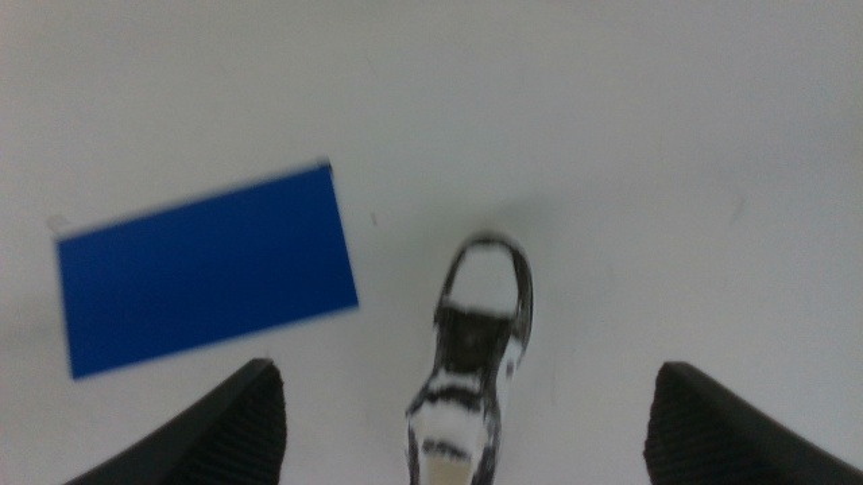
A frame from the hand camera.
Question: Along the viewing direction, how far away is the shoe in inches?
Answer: approximately 11.5 in

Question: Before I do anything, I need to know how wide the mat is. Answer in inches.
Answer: approximately 3.7 in

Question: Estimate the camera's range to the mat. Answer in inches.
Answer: approximately 15.3 in

